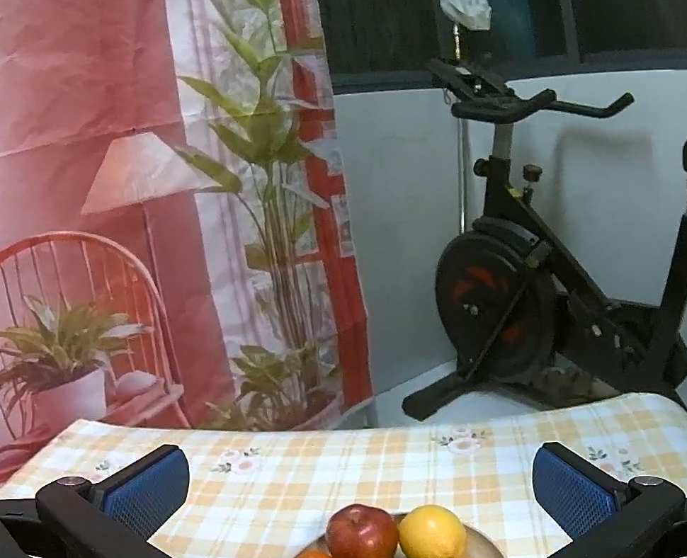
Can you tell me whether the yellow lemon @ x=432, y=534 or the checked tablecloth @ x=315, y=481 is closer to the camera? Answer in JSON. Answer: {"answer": "yellow lemon"}
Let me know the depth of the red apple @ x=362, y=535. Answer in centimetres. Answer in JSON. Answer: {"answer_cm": 39}
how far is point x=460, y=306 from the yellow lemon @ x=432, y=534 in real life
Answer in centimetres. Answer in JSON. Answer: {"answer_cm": 127}
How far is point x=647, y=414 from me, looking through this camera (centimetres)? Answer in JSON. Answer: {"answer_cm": 56}
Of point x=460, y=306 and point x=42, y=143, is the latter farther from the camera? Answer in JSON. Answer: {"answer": false}
